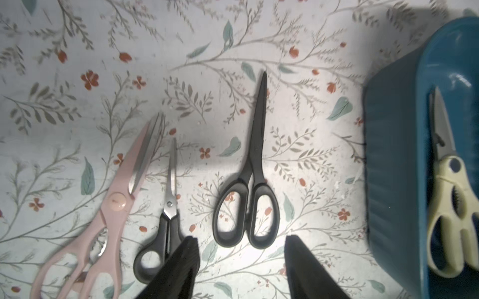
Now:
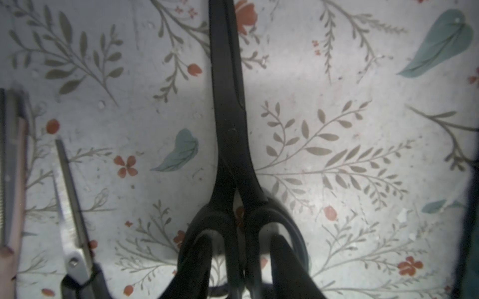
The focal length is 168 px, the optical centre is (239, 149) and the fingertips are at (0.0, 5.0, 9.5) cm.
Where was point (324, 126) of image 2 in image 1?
[297, 138]
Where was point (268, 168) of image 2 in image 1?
[272, 157]
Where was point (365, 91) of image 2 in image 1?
[313, 125]
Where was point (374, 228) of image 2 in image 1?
[324, 191]
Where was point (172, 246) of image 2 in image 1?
[221, 199]
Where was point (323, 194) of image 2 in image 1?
[298, 172]
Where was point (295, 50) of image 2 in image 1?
[284, 107]
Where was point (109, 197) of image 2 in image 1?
[193, 169]
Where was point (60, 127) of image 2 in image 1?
[176, 132]
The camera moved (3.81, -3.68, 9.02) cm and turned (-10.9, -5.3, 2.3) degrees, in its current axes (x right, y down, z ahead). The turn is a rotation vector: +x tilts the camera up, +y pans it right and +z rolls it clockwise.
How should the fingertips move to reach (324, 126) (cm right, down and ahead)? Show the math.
In image 1: (297, 138)
Lens distortion: small, but non-square pixels can throw off triangulation
Estimated depth ≈ 8.3 cm
Right of the camera = (x - centre x) · depth / focal length = (324 - 239) · 8.3 / 168 = 4.2 cm
Down from the camera = (y - centre y) · depth / focal length = (126 - 149) · 8.3 / 168 = -1.1 cm
From the fingertips = (right, down, depth) - fingertips = (4.2, -1.1, 8.3) - (0.0, 5.0, 9.5) = (4.2, -6.1, -1.2) cm
Between the fingers? no
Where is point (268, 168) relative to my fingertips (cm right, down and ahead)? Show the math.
In image 1: (272, 157)
Lens distortion: small
Corrected for the turn = (272, 157) rotated by (10.9, 5.3, -2.3) degrees = (289, 123)
Disparity in y = 123 - 168 = -45 px
Pixels from centre = 123 - 149 = -26 px
Depth = (focal length · move down - pixels from centre · move ahead) / disparity = (168 · (-3.68) - (-26) · 9.02) / (-45) = (-618.24 - (-234.52)) / (-45) = -383.72 / (-45) = 8.5 cm
Right of the camera = (x - centre x) · depth / focal length = (268 - 239) · 8.5 / 168 = 1.5 cm
Down from the camera = (y - centre y) · depth / focal length = (168 - 149) · 8.5 / 168 = 1.0 cm
From the fingertips = (right, down, depth) - fingertips = (1.5, 1.0, 8.5) - (0.0, 5.0, 9.5) = (1.5, -4.0, -1.0) cm
Between the fingers? no
